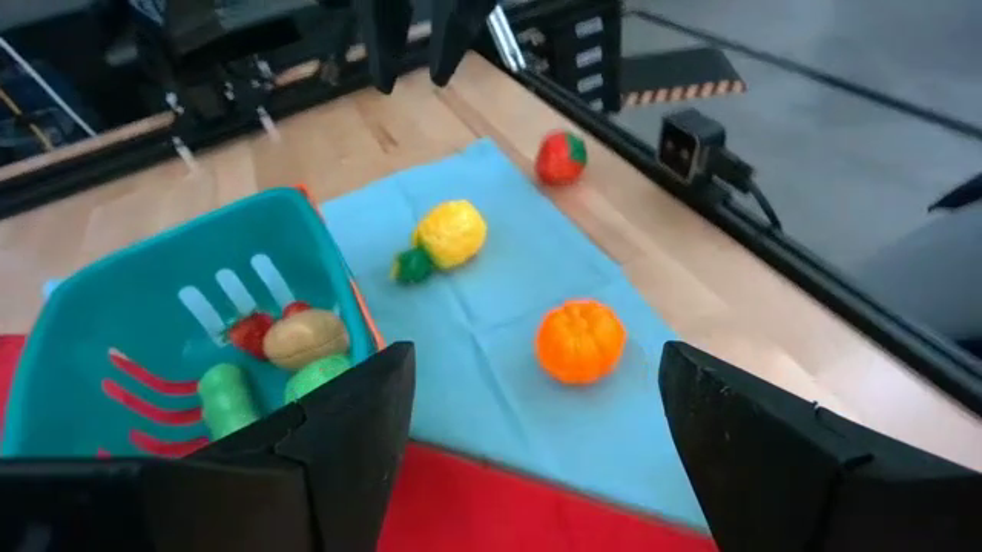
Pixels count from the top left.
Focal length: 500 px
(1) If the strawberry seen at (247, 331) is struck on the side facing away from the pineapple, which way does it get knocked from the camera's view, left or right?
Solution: right
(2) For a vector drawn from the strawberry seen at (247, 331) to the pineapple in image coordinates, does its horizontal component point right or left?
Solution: right
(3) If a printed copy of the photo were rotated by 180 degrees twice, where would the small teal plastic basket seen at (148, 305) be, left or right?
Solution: left
